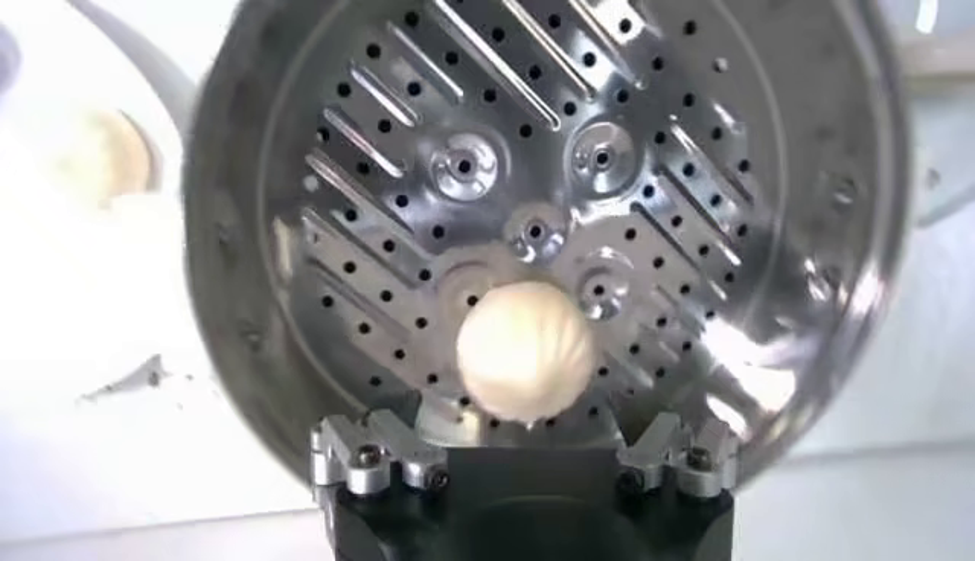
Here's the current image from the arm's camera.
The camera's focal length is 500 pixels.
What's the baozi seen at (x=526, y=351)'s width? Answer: 7.4 cm
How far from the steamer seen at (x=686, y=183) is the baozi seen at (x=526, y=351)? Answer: 12.6 cm
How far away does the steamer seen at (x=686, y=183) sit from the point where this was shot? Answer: 26.9 cm
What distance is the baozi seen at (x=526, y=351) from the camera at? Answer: 24.9 cm
